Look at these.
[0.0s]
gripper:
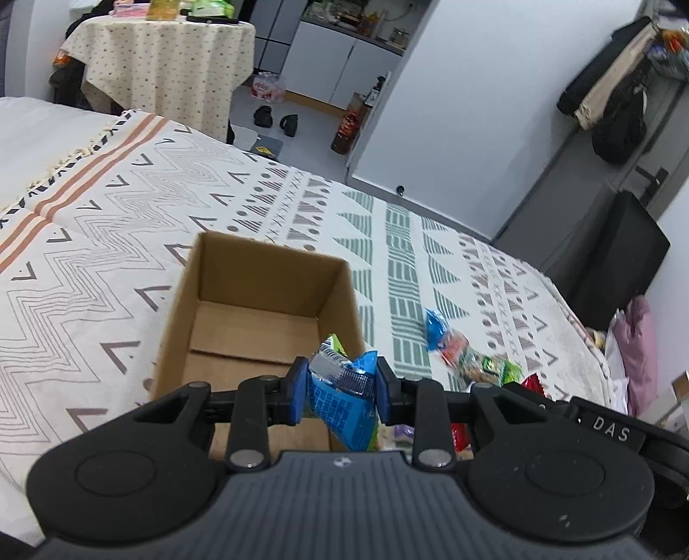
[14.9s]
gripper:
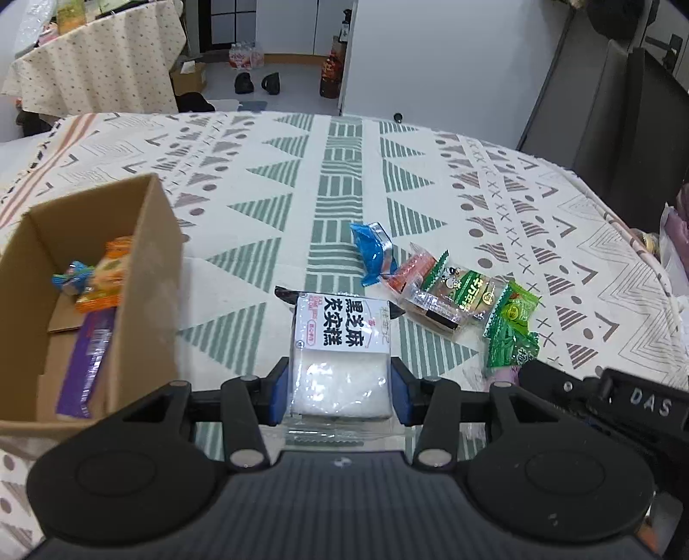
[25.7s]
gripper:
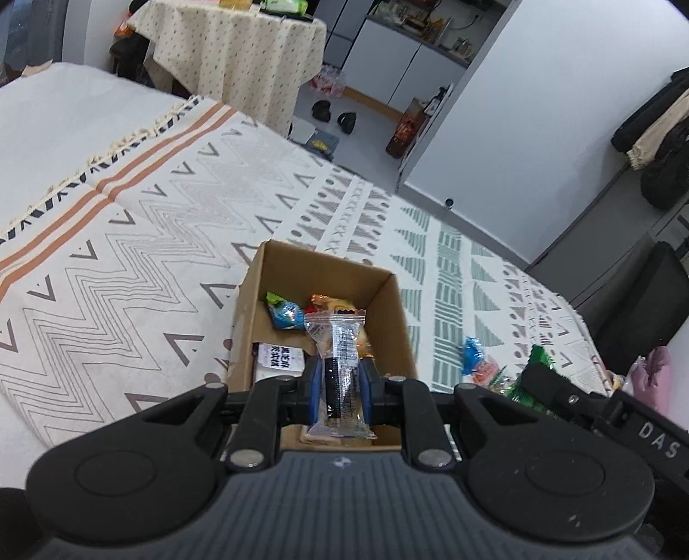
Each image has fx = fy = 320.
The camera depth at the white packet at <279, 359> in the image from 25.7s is 30.8 centimetres.
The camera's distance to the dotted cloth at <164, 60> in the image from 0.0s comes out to 54.5 centimetres.
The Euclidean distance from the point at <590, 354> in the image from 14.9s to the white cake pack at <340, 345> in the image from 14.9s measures 29.3 centimetres.
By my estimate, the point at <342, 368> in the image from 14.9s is 13.1 centimetres from the camera.
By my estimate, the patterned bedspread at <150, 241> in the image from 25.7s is 37.1 centimetres from the camera.
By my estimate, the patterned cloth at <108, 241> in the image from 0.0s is 34.3 centimetres from the camera.
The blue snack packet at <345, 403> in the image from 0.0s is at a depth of 12.7 centimetres.
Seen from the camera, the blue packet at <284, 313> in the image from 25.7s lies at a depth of 34.3 centimetres.
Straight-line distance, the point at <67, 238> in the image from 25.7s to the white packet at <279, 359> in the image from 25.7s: 34.0 centimetres.
